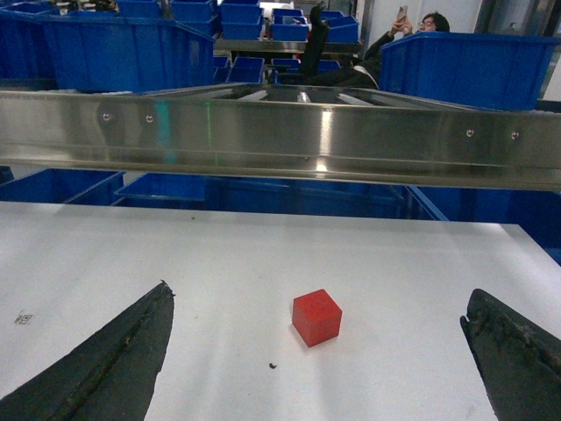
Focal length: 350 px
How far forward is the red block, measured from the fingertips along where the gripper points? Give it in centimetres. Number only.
16

